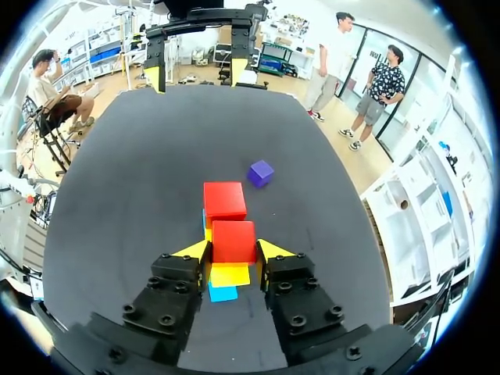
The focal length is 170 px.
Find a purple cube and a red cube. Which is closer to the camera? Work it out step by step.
Purple cube: at (261, 172), depth: about 26.4 cm
Red cube: at (233, 237), depth: about 9.8 cm
Compare the depths: 9.8 < 26.4
Closer to the camera: red cube
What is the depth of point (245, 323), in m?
0.151
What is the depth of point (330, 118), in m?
2.183
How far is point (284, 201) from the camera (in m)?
0.268
